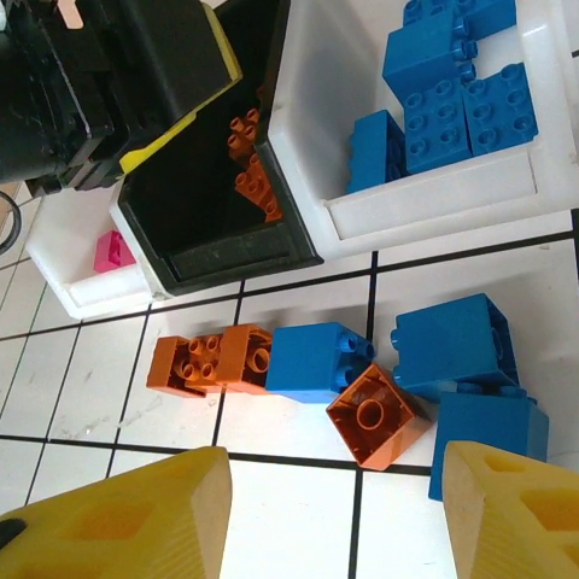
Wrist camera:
If a laser dot intended for the pink lego at column 113, row 253 fell on the orange brick at column 379, row 419, would the dot be off to the right or left of where it should be?
Right.

Would the horizontal pixel coordinate of the centre be larger than that of the orange brick at column 379, row 419?
No.

After a 180-degree roll of the camera about its lens axis, is the blue brick at column 317, row 358 pictured to the left or right of the pink lego at column 113, row 253?
Left.

In image coordinates where y increases downward, which object has the bigger y value: the pink lego at column 113, row 253 or the orange brick at column 379, row 419?
The orange brick.

